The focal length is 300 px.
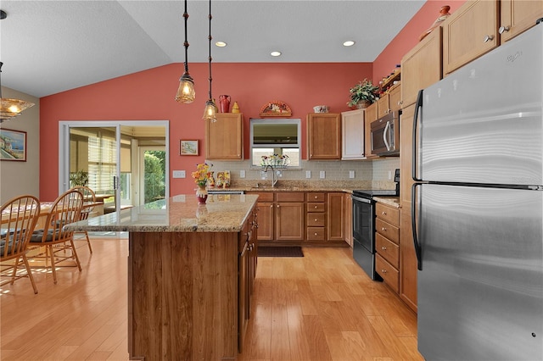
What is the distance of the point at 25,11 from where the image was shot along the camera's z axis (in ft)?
10.7

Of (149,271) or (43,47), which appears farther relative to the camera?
(43,47)

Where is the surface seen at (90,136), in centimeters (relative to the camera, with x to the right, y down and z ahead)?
(-329, -79, 541)

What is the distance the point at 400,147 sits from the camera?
260cm

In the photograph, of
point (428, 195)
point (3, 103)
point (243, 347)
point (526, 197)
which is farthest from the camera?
point (3, 103)

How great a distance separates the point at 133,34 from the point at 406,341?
470 centimetres

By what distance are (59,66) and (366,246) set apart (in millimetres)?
5016

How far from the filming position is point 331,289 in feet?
9.73

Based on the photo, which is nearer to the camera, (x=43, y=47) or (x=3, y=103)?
(x=3, y=103)

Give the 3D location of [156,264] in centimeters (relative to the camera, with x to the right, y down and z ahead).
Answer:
(-65, 48, 169)

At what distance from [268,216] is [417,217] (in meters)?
3.02

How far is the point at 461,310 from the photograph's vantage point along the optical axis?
1381mm

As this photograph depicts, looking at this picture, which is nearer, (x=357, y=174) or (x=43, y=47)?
(x=43, y=47)

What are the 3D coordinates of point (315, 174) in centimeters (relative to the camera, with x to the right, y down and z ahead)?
(77, -11, 524)

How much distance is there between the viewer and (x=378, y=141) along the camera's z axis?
3652 millimetres

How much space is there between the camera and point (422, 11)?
11.4 ft

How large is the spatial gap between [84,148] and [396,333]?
5.66 m

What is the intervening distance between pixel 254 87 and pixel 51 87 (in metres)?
3.41

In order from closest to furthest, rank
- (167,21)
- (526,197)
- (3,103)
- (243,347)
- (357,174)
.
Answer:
(526,197)
(243,347)
(3,103)
(167,21)
(357,174)

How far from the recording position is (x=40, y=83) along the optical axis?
4.77 meters

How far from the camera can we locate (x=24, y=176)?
4.93 metres

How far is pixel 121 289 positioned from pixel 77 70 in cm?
366

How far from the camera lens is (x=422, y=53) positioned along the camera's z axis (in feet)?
7.47
